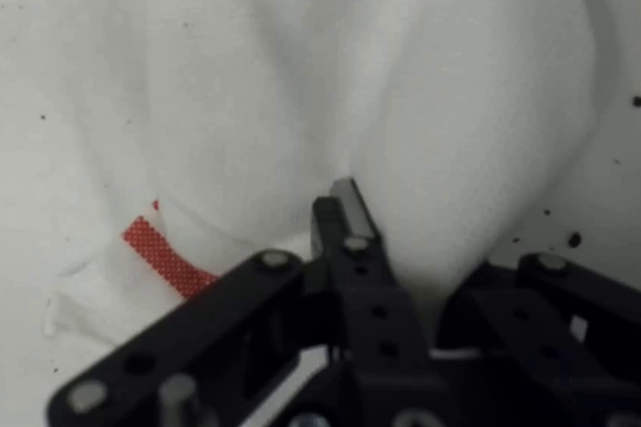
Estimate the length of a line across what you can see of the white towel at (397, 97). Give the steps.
True span ≈ 12.7 cm
Edges: (146, 97), (591, 97)
Apparent span = 591 − 146 = 445 px
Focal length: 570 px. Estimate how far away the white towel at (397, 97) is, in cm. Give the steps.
Distance from the camera = focal length × true span ÷ apparent span = 570 × 12.7 ÷ 445 = 16.3 cm
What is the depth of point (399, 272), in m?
0.136
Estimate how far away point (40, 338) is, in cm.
22.7
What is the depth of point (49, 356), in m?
0.228
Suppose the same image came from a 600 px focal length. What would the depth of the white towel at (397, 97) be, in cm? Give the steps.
Distance from the camera = focal length × true span ÷ apparent span = 600 × 12.7 ÷ 445 = 17.1 cm
